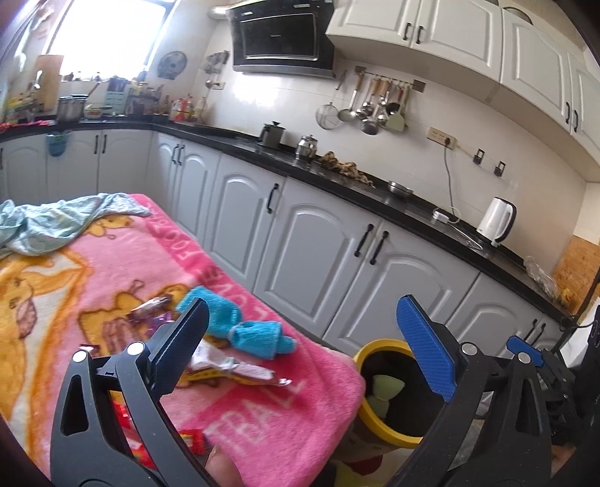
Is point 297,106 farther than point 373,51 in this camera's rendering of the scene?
Yes

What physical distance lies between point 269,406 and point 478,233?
1141mm

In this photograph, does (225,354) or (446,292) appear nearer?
(225,354)

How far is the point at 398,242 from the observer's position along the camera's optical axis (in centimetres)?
71.0

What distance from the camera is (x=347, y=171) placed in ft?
3.671

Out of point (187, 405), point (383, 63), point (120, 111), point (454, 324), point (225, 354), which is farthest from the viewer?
point (120, 111)

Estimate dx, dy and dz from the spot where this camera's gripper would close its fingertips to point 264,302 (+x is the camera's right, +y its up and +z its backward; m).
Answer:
(-0.168, -0.273, -0.940)

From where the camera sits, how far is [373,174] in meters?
1.220

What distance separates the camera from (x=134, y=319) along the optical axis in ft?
0.823

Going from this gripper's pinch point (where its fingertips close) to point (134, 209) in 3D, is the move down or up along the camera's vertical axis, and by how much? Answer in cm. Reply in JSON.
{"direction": "up", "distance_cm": 11.3}

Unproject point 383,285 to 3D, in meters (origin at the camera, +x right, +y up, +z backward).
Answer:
(0.294, -0.165, -0.764)

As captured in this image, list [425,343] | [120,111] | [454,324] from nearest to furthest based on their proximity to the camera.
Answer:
1. [425,343]
2. [454,324]
3. [120,111]

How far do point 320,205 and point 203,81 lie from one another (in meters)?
1.916

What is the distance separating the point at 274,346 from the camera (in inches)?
10.98

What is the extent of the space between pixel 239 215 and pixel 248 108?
1031 mm

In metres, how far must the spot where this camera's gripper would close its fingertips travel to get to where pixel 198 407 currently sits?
0.201

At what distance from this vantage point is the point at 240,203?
1011 mm

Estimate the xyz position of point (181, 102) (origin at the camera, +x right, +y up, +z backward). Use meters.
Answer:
(-1.013, 1.158, -1.532)

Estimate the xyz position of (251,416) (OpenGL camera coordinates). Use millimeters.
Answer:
(-56, -205, -203)

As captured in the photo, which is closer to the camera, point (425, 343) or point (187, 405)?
point (425, 343)

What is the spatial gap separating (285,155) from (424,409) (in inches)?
46.84

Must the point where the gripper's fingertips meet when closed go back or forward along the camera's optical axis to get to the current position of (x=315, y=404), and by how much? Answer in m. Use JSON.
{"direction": "forward", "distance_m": 0.105}

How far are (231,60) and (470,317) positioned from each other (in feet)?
7.786

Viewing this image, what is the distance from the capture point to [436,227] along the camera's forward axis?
0.662 metres

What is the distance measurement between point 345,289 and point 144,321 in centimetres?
70.8

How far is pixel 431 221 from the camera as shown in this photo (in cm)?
75.1

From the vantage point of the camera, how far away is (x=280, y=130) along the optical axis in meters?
1.354
